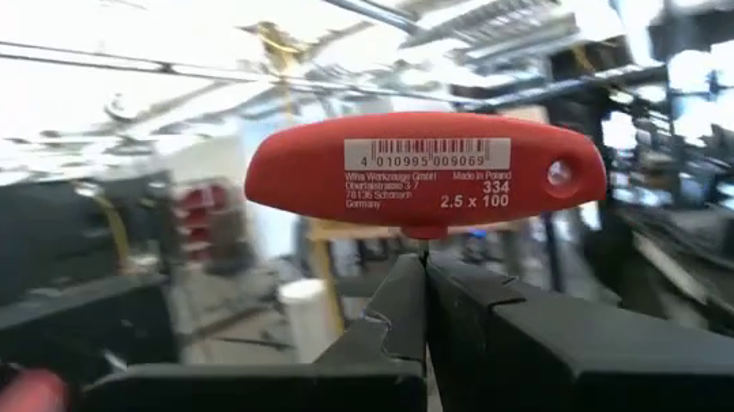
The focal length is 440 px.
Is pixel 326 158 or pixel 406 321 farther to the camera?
pixel 326 158

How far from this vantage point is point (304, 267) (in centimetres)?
408.0

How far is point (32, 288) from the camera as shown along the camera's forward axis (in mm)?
2365

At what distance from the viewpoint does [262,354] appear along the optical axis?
358.6 centimetres

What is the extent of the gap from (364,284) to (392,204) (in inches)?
102.79

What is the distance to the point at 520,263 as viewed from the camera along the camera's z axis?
196.2cm

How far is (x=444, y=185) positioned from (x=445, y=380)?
0.042 meters

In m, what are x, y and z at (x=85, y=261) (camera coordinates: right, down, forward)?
(-1.493, 0.295, 2.412)

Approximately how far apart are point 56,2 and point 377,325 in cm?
406.2

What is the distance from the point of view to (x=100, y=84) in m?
3.495

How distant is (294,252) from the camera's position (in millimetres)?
4148

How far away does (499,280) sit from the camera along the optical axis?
75 mm

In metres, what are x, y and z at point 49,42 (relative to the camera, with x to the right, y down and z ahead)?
(-2.238, -1.156, 3.193)

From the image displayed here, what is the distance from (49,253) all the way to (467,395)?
2.843 meters

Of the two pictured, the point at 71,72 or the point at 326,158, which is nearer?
the point at 326,158

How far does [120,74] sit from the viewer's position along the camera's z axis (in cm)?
361.3

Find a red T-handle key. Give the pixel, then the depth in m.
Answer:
[426,173], 0.100 m

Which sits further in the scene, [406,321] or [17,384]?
[17,384]
